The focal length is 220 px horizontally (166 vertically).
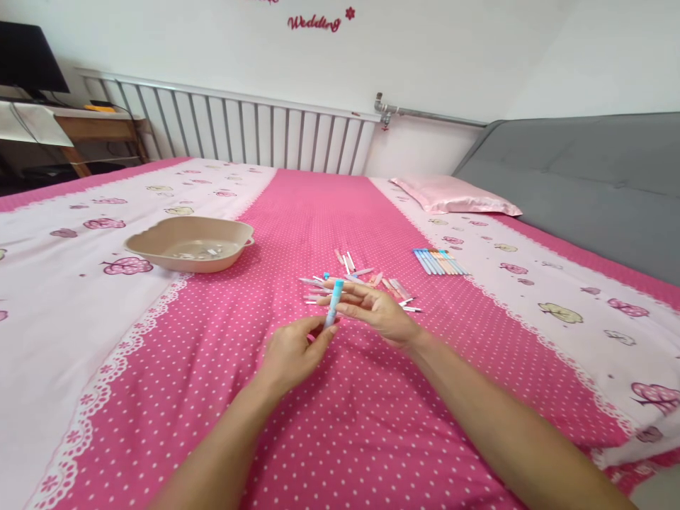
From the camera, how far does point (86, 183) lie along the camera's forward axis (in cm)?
85.4

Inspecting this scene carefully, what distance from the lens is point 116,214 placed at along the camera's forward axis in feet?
2.130

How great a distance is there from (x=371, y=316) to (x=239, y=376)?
0.659 feet

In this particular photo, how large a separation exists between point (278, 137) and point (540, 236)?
69.56 inches

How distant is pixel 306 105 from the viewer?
4.789 feet

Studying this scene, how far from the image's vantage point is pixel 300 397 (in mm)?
275

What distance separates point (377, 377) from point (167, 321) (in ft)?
1.114

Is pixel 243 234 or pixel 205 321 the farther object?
pixel 243 234

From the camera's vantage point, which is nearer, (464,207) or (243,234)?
(243,234)

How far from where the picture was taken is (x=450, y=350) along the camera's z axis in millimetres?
252

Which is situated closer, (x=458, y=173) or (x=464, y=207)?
(x=464, y=207)

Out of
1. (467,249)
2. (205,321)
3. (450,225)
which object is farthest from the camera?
(450,225)

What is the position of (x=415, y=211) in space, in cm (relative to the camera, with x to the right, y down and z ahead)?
(37.8, -29.1, 112.7)

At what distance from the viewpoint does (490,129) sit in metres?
1.549

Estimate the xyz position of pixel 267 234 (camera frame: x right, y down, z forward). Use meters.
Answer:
(-0.219, -0.083, 0.670)

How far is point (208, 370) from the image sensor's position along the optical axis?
0.928 feet

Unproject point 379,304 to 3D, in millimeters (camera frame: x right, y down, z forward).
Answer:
(49, 82, 278)

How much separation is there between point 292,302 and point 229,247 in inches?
10.72

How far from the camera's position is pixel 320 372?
30.2 cm

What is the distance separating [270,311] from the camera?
393 millimetres

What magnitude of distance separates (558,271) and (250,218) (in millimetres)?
1023

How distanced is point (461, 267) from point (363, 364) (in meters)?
0.482

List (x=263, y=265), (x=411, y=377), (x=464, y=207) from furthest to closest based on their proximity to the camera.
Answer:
(x=464, y=207) → (x=263, y=265) → (x=411, y=377)
